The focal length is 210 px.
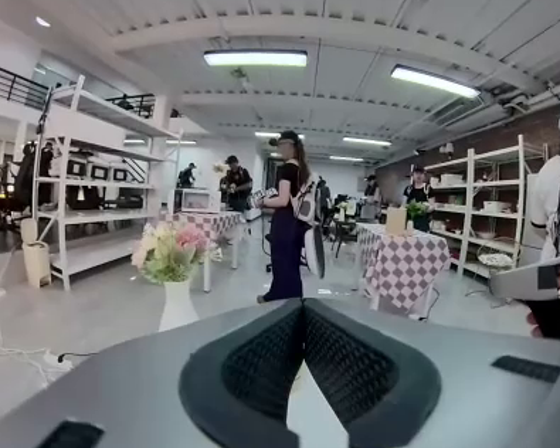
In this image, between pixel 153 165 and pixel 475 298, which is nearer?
pixel 475 298

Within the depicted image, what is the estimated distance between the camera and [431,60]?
183.4 cm

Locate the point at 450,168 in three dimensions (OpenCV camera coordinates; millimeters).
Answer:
(3213, -999, 3225)

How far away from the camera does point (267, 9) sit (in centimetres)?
155.4

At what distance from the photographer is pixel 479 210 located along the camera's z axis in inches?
92.64

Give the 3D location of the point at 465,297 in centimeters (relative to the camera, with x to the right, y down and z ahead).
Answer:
(218.5, 94.8, 199.2)

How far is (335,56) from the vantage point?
225.0cm

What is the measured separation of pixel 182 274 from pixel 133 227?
388.9 cm

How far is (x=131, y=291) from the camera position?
1867 mm

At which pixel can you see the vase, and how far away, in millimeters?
(179,304), 419 millimeters

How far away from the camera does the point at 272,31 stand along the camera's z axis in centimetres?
167.6

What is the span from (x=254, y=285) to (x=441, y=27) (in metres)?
3.505

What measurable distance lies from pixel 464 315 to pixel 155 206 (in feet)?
15.268

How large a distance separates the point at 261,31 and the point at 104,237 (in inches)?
129.04

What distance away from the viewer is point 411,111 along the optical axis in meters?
3.372

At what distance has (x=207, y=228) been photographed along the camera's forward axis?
200.0 cm

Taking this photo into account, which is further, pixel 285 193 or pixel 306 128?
pixel 306 128

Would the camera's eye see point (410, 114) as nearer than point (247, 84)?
No
